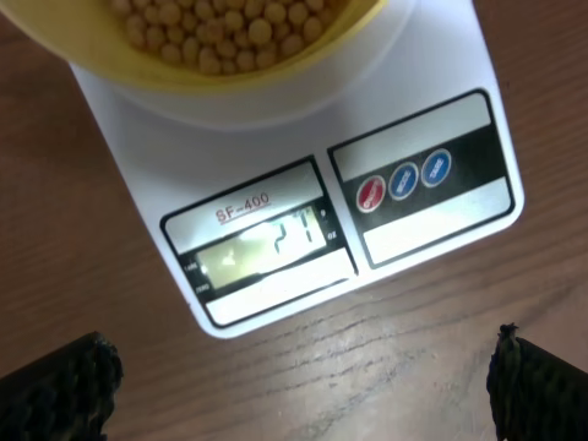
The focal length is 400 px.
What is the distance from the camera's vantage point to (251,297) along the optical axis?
0.562 ft

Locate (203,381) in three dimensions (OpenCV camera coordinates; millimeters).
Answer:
(-44, 79, 195)

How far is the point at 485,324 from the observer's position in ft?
0.63

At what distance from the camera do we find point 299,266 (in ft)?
0.56

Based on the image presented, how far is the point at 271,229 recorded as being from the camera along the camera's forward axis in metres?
0.16

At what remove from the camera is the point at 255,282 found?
0.17m

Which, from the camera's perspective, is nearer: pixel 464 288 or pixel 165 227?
pixel 165 227

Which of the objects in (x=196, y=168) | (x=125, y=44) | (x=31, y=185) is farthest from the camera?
(x=31, y=185)

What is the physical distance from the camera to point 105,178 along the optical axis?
180 millimetres

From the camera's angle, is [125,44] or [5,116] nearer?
[125,44]

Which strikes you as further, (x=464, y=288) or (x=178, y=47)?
(x=464, y=288)

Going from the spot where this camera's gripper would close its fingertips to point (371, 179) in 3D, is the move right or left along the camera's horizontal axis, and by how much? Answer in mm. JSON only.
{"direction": "right", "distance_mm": 29}

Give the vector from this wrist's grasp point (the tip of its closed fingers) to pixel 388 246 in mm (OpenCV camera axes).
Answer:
(38, -23, 74)

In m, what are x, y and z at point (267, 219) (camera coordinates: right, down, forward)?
(-0.011, 0.000, 0.163)

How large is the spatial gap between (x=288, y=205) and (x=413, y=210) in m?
0.05

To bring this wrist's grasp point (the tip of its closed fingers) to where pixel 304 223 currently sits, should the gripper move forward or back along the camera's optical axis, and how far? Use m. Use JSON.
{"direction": "forward", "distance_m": 0.069}

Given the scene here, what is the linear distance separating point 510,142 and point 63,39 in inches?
6.22

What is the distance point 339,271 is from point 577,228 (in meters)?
0.12

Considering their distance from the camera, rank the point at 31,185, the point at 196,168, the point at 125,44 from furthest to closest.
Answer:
the point at 31,185
the point at 196,168
the point at 125,44

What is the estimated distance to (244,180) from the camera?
15.9cm

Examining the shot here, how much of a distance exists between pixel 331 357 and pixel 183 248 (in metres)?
0.09

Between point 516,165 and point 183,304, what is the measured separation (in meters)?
0.16

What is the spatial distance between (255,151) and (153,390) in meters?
0.13

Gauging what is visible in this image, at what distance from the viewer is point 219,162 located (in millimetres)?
157

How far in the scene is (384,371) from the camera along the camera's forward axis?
0.20 m

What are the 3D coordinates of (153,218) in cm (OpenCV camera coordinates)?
(-5.6, -0.1, 16.1)

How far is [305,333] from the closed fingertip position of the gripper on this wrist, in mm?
99
